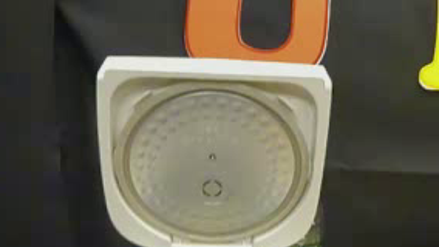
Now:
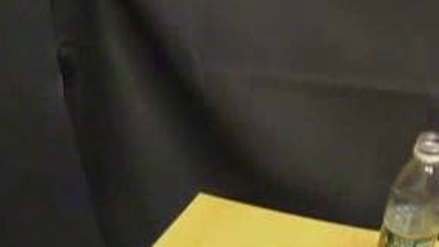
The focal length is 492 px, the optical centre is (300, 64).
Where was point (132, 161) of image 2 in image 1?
[104, 217]
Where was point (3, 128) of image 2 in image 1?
[13, 186]
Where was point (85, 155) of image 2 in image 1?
[69, 217]
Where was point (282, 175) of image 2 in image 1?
hidden
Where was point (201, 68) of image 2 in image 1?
hidden
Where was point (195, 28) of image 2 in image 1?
hidden
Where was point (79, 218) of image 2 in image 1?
out of view
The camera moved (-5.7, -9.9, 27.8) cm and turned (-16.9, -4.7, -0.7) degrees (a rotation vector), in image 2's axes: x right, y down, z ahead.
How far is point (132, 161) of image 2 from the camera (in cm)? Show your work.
Match in image 1: (104, 217)
Lens distortion: too large to triangulate
Estimated depth ≈ 77.2 cm
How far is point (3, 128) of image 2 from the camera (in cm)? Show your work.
Match in image 1: (13, 186)
Lens distortion: too large to triangulate
Estimated depth ≈ 61.9 cm
